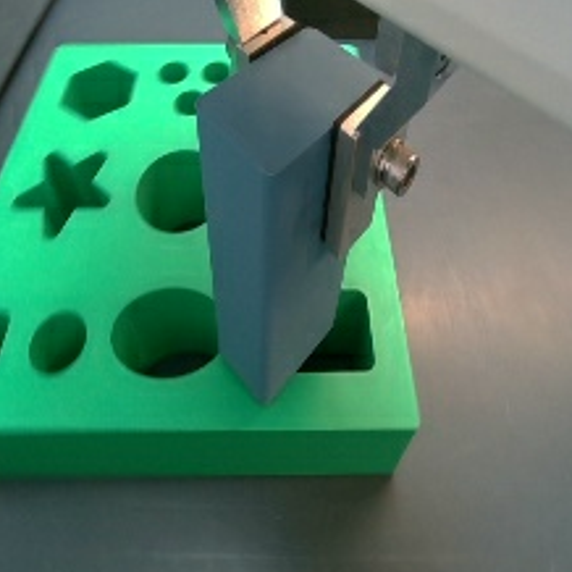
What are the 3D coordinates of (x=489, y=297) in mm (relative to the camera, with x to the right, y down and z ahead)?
(133, 6, 271)

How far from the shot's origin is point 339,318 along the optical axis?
0.225 meters

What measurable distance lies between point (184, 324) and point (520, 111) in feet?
1.063

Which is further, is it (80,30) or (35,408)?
(80,30)

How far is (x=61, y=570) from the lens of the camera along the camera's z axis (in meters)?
0.195

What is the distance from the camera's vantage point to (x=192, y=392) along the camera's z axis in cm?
18.4

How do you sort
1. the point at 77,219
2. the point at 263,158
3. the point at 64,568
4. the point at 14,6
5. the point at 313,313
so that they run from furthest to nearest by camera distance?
the point at 14,6
the point at 77,219
the point at 64,568
the point at 313,313
the point at 263,158

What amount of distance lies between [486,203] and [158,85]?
0.819 ft

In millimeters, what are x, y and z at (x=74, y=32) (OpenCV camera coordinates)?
(-214, -193, 404)

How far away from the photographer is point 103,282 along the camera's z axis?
209 millimetres

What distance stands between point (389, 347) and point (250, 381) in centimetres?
6.9

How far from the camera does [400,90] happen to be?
0.321 ft

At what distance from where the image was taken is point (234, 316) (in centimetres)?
15.2

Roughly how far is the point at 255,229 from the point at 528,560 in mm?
190

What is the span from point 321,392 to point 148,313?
0.096 metres

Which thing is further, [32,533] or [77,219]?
[77,219]

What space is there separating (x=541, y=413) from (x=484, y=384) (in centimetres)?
3.2

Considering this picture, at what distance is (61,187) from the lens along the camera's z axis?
260mm

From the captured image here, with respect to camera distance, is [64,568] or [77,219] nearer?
[64,568]

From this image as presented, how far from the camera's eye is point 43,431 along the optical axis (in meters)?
0.175

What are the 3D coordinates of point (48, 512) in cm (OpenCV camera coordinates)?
(-12.0, 8.6, 20.5)

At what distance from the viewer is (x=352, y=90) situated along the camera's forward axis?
11.6cm

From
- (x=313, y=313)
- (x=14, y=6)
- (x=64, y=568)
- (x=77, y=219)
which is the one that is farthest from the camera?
(x=14, y=6)
